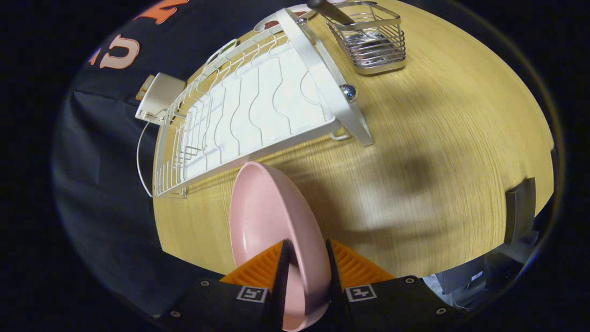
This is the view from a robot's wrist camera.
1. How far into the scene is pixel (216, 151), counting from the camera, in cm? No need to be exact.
29
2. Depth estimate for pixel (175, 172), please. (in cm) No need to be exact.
40
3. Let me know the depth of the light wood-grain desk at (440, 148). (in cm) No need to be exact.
13
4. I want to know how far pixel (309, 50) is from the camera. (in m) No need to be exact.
0.09
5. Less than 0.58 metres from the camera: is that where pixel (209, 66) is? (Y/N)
Y
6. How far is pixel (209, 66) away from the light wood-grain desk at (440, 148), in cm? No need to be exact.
39
